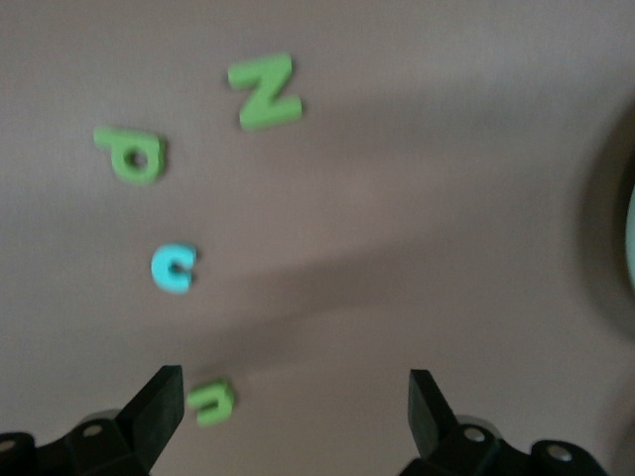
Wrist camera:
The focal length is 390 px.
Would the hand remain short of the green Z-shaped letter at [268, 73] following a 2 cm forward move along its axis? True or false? True.
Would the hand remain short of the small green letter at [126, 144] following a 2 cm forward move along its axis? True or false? True.
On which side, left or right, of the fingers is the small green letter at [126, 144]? Left!
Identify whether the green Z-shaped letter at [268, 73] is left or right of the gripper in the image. Hmm, left.
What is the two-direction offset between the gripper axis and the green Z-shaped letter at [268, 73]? Go 1.6 cm to the left and 14.4 cm up.
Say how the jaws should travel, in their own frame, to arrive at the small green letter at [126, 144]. The hand-frame displacement from the fingertips to the small green letter at [126, 144] is 8.8 cm to the left, 10.9 cm up and 3.9 cm forward.
